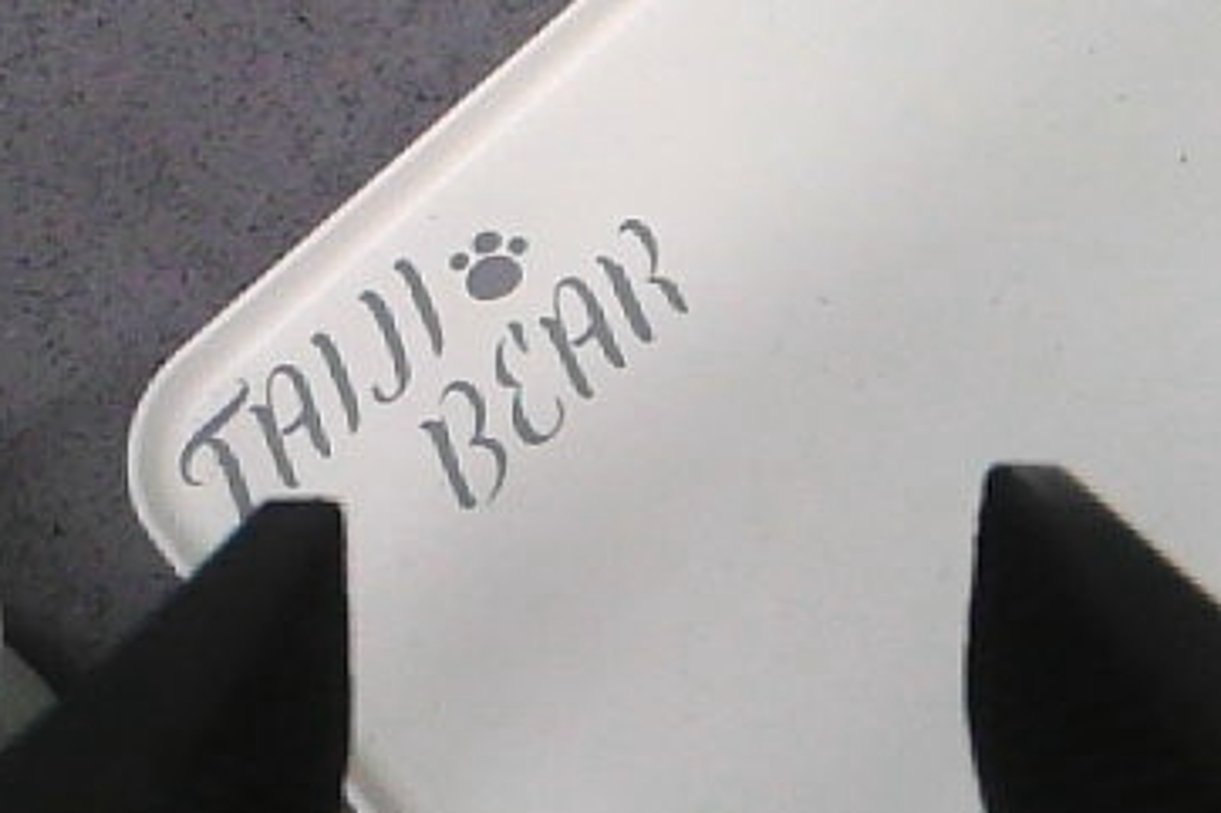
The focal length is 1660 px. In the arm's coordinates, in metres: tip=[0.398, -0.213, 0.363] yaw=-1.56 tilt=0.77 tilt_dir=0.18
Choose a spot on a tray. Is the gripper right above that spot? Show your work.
Tray: pixel (1111, 99)
Going straight down, the gripper lands at: (823, 762)
Error right in the image ~ 0.080 m
Error up in the image ~ 0.160 m
Image right, in the arm's axes = (cos(yaw), sin(yaw)) = (cos(-1.56), sin(-1.56)) = (0.011, -1.000)
Image up, in the arm's axes = (-sin(yaw), cos(yaw)) = (1.000, 0.011)
Move = error right * image right + error up * image up = 0.080 * (0.011, -1.000) + 0.160 * (1.000, 0.011) = (0.161, -0.078) m
Target = tip + move = (0.398, -0.213) + (0.161, -0.078) = (0.559, -0.291) m
Length of the move = sqrt(0.161**2 + (-0.078)**2) = 0.179 m
Lined up (within 0.02 m)? 0.179 >= 0.02, so no
